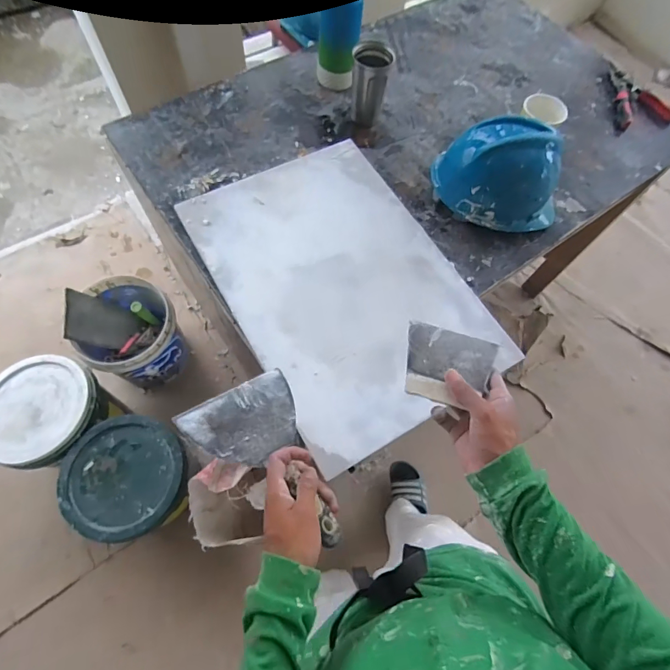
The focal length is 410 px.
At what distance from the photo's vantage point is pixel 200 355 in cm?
149.8

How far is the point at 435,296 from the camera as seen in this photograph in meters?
0.750

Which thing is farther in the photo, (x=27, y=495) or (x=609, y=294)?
(x=609, y=294)

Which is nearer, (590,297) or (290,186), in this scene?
(290,186)

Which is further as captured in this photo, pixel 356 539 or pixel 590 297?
pixel 590 297

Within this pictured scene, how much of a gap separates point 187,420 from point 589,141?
1081 millimetres

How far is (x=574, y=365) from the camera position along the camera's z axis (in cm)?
156.3

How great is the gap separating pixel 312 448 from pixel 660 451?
146.7cm

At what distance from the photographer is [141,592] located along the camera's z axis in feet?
4.136

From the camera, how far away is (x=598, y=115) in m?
1.000

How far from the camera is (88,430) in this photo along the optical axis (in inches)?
43.06

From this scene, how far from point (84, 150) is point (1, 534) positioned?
1761 mm

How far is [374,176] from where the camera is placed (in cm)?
86.8

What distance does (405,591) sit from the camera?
1.461 ft

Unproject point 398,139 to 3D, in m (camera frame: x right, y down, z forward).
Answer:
(0.146, -0.449, 0.943)

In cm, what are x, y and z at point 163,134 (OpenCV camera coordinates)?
(-36.9, -43.2, 88.3)

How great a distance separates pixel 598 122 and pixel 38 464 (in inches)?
63.79

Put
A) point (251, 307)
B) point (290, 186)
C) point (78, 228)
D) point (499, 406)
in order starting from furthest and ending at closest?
1. point (78, 228)
2. point (290, 186)
3. point (251, 307)
4. point (499, 406)

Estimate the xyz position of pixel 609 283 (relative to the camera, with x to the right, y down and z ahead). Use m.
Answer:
(1.264, -0.239, 1.883)

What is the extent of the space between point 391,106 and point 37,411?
1191mm

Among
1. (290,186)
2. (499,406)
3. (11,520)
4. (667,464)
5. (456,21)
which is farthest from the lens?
(667,464)

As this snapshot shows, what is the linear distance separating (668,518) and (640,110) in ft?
4.213

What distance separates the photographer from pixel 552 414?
58.22 inches
